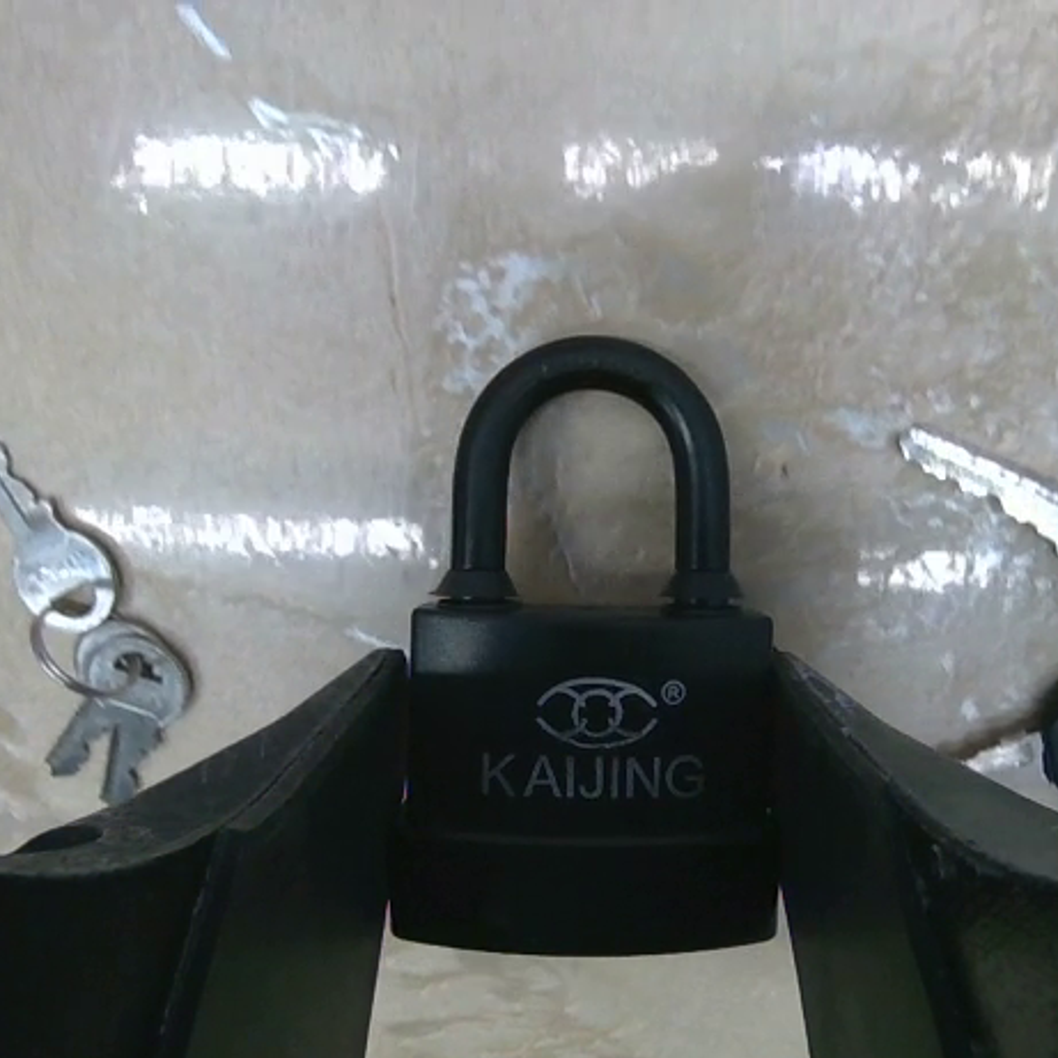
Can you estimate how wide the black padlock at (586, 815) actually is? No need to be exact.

Around 5 cm across.

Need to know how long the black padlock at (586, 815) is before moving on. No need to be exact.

9 cm end to end.

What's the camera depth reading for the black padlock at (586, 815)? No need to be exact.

Roughly 12 cm.

